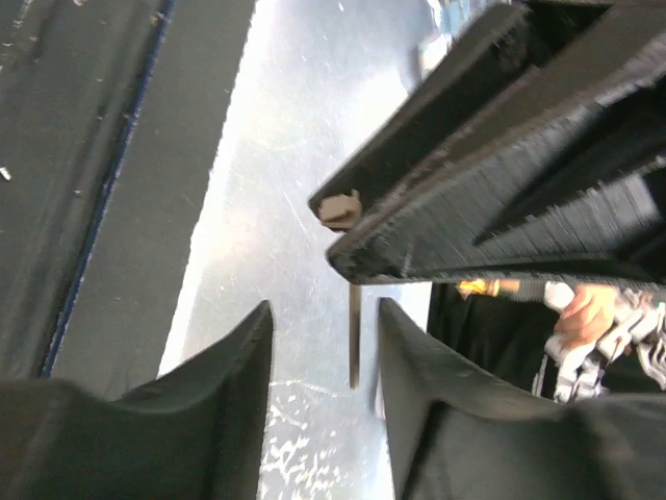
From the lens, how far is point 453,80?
0.391 feet

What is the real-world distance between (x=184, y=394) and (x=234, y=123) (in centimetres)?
21.7

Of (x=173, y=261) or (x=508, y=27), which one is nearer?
(x=508, y=27)

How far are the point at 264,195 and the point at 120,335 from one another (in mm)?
131

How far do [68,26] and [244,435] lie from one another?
6.98 inches

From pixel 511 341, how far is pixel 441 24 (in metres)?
0.601

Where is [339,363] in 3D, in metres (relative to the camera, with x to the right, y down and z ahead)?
(0.006, 0.098, 0.391)

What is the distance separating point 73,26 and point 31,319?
116mm

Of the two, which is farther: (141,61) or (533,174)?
(141,61)

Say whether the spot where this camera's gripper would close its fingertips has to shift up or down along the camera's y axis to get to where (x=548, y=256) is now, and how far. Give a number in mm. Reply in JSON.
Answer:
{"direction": "up", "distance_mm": 18}

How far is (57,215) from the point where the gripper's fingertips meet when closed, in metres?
0.114

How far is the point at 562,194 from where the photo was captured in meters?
0.099

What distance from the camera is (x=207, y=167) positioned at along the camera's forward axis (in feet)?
0.795

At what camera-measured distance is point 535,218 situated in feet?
0.338

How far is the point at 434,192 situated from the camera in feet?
0.319

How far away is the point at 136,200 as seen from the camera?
202mm

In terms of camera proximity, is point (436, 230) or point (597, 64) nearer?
point (597, 64)

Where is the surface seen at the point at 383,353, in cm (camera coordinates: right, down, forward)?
(1.3, 2.8, 12.0)

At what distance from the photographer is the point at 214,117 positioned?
0.247 m

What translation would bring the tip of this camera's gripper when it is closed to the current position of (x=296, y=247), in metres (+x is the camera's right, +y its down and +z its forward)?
(-0.025, -0.021, 0.178)

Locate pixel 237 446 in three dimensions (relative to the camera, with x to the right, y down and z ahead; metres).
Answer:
(-0.017, 0.035, 0.080)

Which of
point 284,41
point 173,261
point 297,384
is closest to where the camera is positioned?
point 173,261

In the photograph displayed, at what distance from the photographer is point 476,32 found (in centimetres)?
12.5

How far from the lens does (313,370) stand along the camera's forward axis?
354mm

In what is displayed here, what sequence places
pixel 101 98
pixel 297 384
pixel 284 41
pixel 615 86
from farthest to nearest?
pixel 297 384 > pixel 284 41 > pixel 101 98 > pixel 615 86

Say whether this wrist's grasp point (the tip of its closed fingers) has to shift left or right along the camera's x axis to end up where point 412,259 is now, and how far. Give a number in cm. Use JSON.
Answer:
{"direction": "right", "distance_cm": 2.1}

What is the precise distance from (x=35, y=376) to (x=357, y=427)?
318 mm
